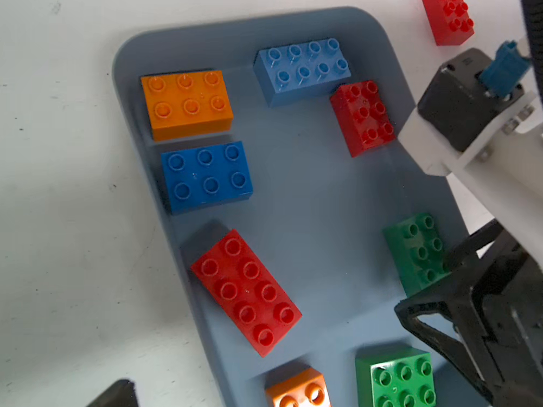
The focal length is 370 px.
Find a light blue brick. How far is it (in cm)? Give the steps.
Position in the image: (303, 70)
Edges: (259, 80), (346, 60)
Size in the image = sqrt((346 - 259)^2 + (80 - 60)^2) = 89 px
Real size: about 6.7 cm
Distance = focal length * real size / size in the image = 370 * 6.7 / 89 = 27.9 cm
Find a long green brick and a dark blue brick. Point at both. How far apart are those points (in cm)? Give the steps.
Long green brick: at (394, 375), depth: about 23.3 cm
Dark blue brick: at (205, 174), depth: about 21.6 cm
Gap across the image: about 16.6 cm
Depth gap = 23.3 - 21.6 = 1.7 cm
Straight-line distance = sqrt(gap across the image^2 + depth gap^2) = sqrt(16.6^2 + 1.7^2) = 16.7 cm
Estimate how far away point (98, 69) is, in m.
0.227
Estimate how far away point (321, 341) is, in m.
0.241
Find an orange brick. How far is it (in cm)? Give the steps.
Position in the image: (187, 99)
Edges: (148, 109), (228, 97)
Size in the image = sqrt((228 - 148)^2 + (109 - 97)^2) = 81 px
Real size: about 4.6 cm
Distance = focal length * real size / size in the image = 370 * 4.6 / 81 = 21.0 cm
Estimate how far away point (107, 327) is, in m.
0.198
